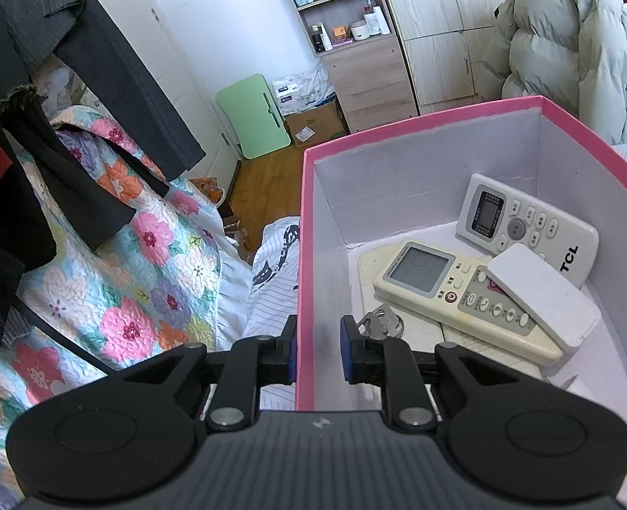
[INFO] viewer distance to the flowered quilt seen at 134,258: 80 cm.
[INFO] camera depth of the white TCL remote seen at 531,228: 20 cm.
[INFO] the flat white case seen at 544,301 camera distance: 16 cm.
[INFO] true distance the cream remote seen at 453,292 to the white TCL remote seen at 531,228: 8 cm.
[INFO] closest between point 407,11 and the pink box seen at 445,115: The pink box seen at 445,115.
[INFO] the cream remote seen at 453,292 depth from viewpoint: 19 cm.
